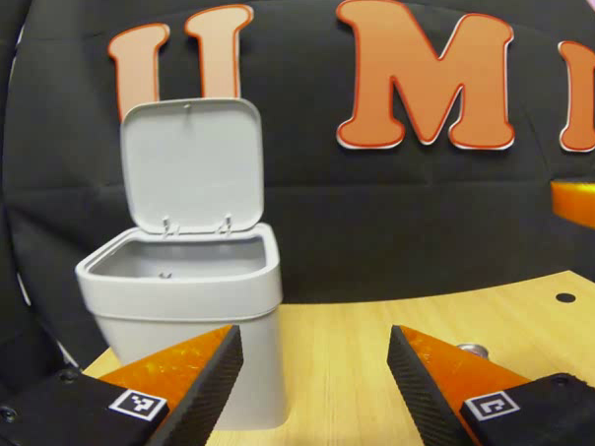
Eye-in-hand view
In this photo, does the white bin at 186,296 lie less than 50 cm from the point the shot was taken from? (yes/no)
Yes.

In this photo, does point 234,206 lie less than 100 cm from the point the shot was taken from? (yes/no)
Yes.

In this photo, does point 335,216 lie less than 100 cm from the point the shot was taken from? (yes/no)
Yes.

In this photo, does point 49,158 lie less than 100 cm from the point the shot was taken from? (yes/no)
Yes.

In this photo, does point 164,141 lie less than 20 cm from the point the shot was taken from? (yes/no)
No.

In this photo, does point 537,303 lie less than 110 cm from the point the shot was taken from? (yes/no)
Yes.

